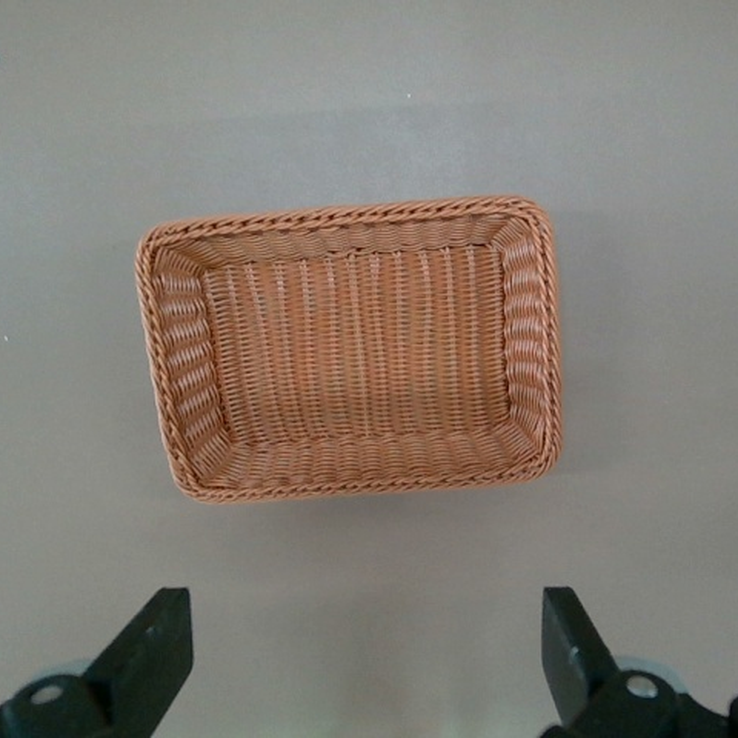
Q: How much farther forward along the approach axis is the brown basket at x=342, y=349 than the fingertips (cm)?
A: approximately 39.0cm
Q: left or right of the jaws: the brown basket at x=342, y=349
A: left
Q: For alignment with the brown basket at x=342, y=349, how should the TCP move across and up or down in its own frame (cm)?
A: 4.9cm to the left and 5.2cm up
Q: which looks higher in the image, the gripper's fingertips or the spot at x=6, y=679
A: the gripper's fingertips
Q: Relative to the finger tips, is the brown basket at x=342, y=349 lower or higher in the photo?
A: higher
